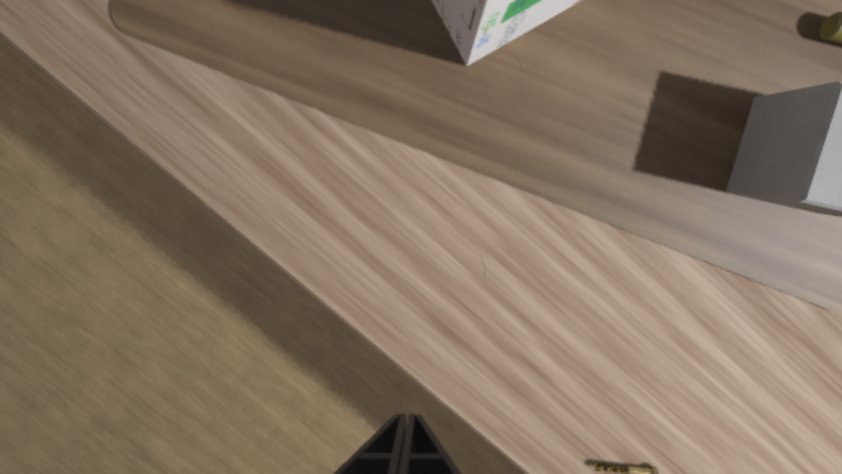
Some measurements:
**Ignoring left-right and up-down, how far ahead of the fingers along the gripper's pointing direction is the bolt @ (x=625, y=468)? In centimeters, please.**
That'd be 5.3 centimeters.

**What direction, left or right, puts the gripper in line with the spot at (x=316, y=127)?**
From what I can see, left.

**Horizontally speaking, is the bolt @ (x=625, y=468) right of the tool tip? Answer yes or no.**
Yes

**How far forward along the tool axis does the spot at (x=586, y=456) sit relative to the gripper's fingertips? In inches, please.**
2.2 inches from the fingertips.

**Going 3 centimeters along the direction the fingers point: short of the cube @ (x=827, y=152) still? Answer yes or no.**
No

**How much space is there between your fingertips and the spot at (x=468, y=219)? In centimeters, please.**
roughly 8.0 centimeters

